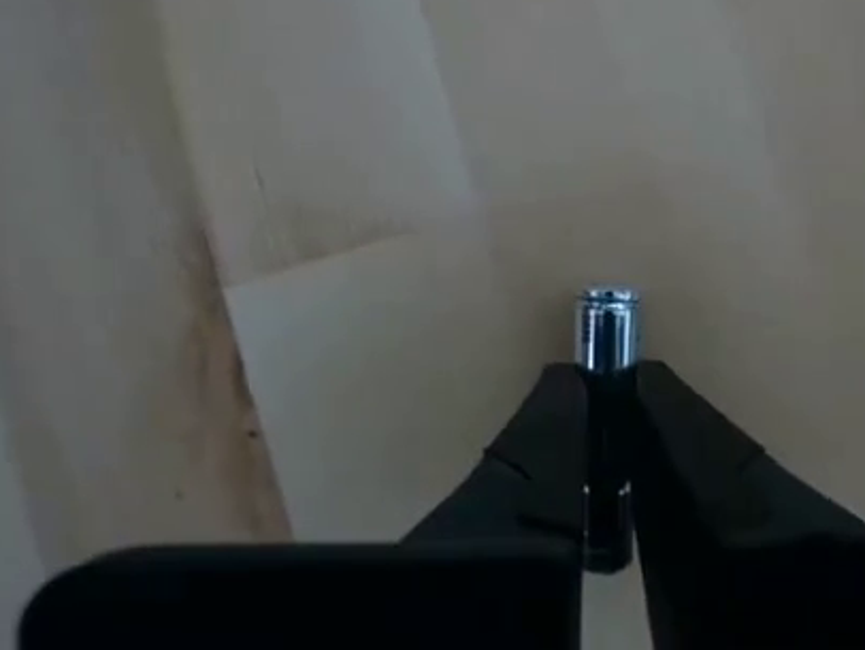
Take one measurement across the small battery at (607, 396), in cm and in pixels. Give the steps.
Physical size ≈ 4.1 cm
Endpoints: (607, 286), (607, 572)
Apparent size = 572 - 286 = 286 px
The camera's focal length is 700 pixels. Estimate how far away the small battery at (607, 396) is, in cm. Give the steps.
Depth = focal length · physical size / apparent size = 700 · 4.1 / 286 = 10.0 cm
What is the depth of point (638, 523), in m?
0.092
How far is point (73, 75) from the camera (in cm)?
11.5
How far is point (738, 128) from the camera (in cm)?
10.7
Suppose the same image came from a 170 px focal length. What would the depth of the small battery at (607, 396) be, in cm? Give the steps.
Depth = focal length · physical size / apparent size = 170 · 4.1 / 286 = 2.4 cm
